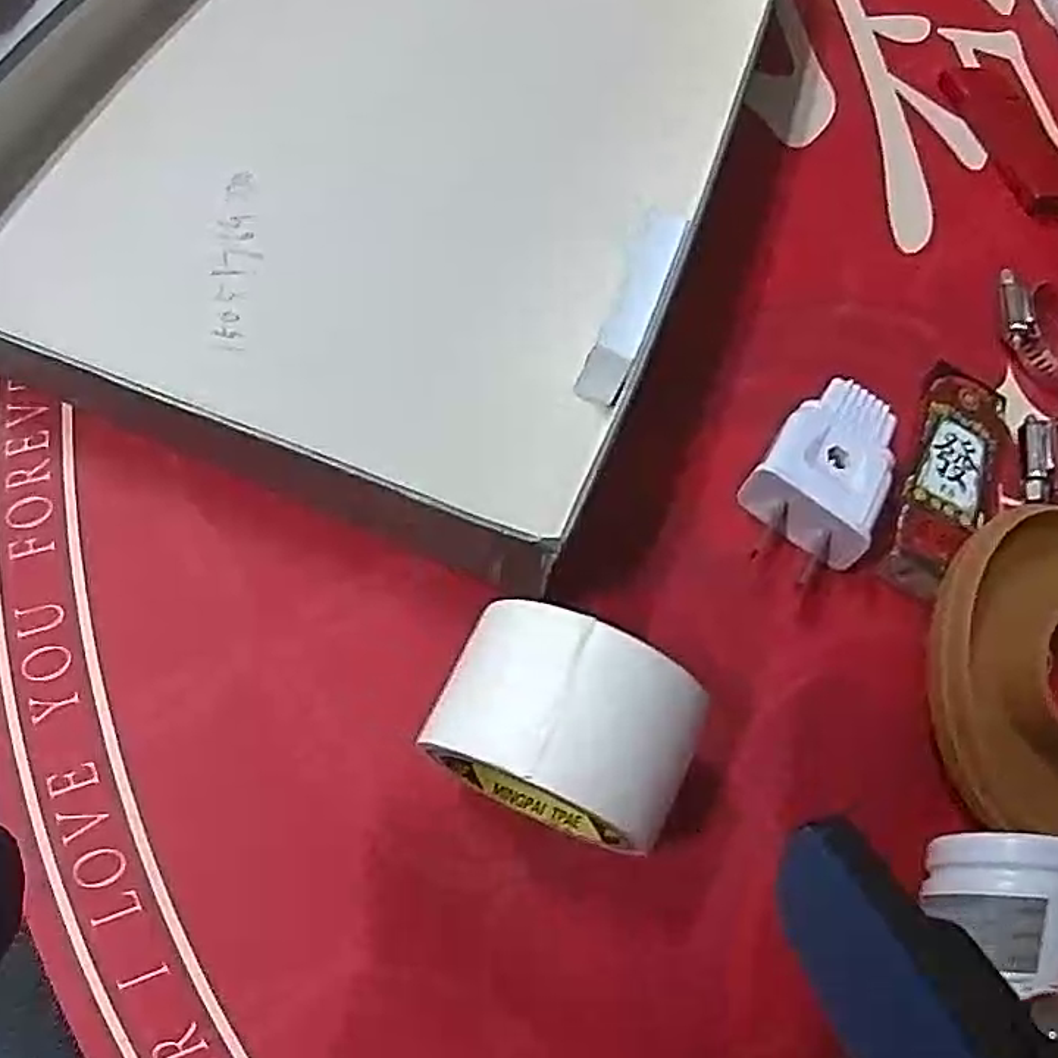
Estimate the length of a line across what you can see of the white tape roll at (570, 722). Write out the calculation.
True span ≈ 4.4 cm
Edges: (454, 668), (684, 774)
Span in the image = sqrt((684 - 454)^2 + (774 - 668)^2) = 253 px
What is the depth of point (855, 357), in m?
0.218
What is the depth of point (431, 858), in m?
0.181
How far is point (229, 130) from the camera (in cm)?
24.6
